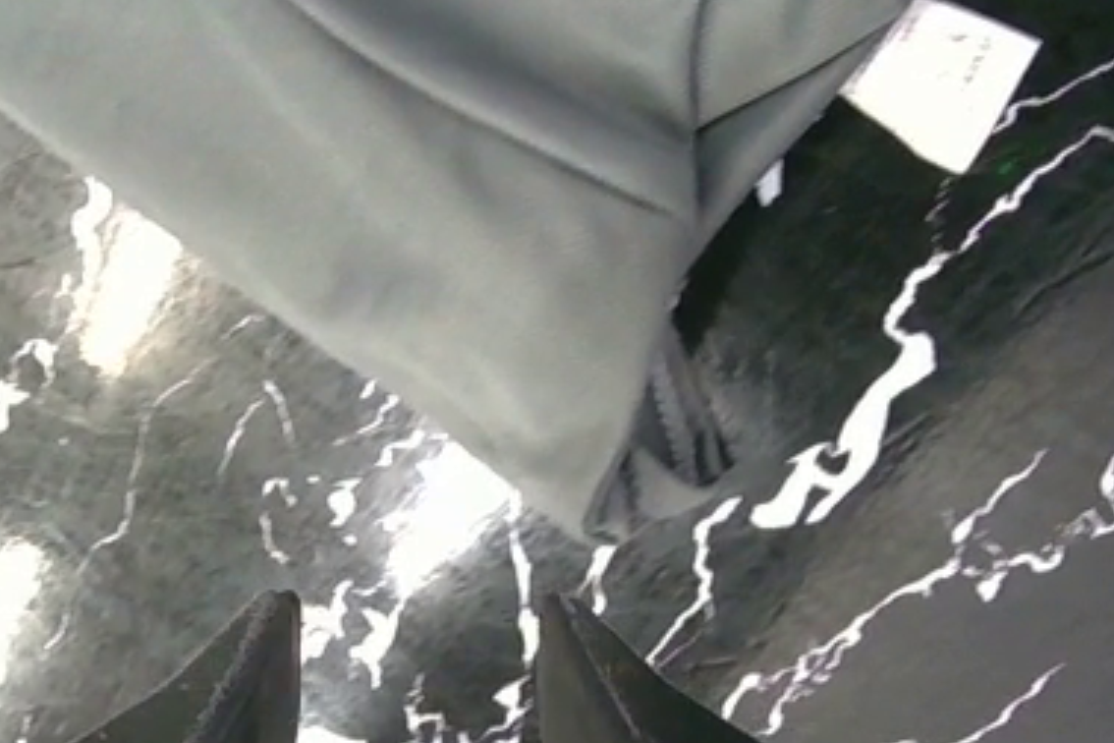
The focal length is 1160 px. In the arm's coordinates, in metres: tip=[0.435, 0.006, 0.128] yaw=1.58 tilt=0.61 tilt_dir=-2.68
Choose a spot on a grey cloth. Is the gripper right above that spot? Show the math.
Grey cloth: at (440, 36)
Where the gripper would land: (551, 428)
Offset right in the image ≈ -0.029 m
Offset up in the image ≈ 0.074 m
Image right, in the arm's axes = (cos(yaw), sin(yaw)) = (cos(1.58), sin(1.58)) = (-0.009, 1.000)
Image up, in the arm's axes = (-sin(yaw), cos(yaw)) = (-1.000, -0.009)
Move = offset right × image right + offset up × image up = -0.029 × (-0.009, 1.000) + 0.074 × (-1.000, -0.009) = (-0.074, -0.030) m
New position = tip + move = (0.435, 0.006) + (-0.074, -0.030) = (0.361, -0.024) m
Distance to move = √((-0.074)² + (-0.030)²) = 0.080 m
Lined up (within 0.02 m)? 0.080 ≥ 0.02, so no
